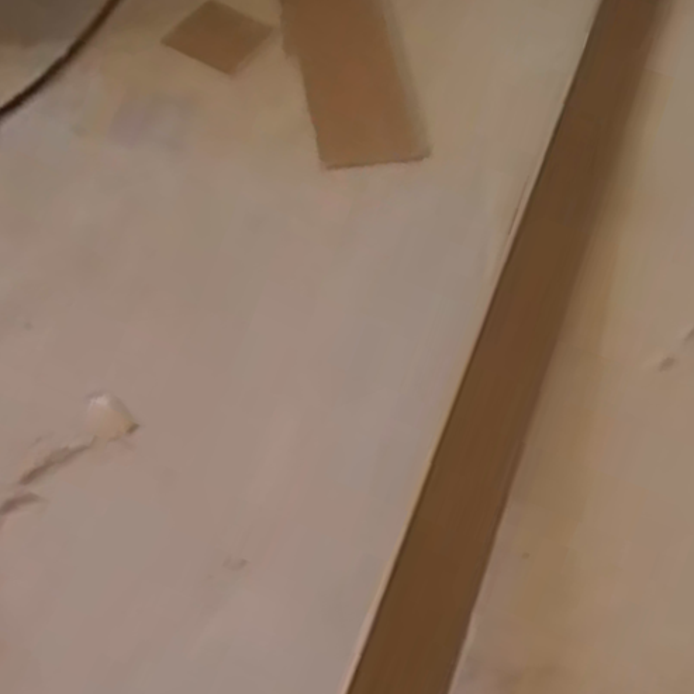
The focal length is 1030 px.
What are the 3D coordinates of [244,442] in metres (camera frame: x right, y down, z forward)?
(-0.079, 0.075, 0.804)

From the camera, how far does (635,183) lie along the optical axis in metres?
0.955

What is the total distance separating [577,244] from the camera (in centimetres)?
90.7

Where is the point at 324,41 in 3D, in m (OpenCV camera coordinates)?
(-0.021, -0.307, 1.047)

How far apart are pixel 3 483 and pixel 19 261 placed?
21.4 centimetres

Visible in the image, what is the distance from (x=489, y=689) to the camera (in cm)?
68.2

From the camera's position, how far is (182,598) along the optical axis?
723 millimetres

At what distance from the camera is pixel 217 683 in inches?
27.30

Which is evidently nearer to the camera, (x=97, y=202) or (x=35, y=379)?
(x=35, y=379)

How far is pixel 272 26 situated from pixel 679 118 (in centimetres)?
41.8

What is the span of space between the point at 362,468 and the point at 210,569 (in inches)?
5.51

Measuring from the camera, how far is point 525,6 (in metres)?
1.062

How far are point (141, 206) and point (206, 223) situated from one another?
6.0cm

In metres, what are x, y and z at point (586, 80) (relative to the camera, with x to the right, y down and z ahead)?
(0.234, -0.259, 0.998)

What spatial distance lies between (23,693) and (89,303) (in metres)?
0.317

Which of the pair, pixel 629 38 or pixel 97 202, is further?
pixel 629 38

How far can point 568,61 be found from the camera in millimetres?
1014

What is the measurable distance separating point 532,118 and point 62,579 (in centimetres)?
58.7

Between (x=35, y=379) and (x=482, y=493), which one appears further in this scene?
(x=35, y=379)

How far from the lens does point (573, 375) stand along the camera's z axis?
82.5cm

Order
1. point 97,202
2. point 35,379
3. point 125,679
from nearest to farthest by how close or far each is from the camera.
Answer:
point 125,679
point 35,379
point 97,202

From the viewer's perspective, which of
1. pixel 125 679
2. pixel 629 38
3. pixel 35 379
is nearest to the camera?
pixel 125 679

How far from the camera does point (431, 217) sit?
926mm
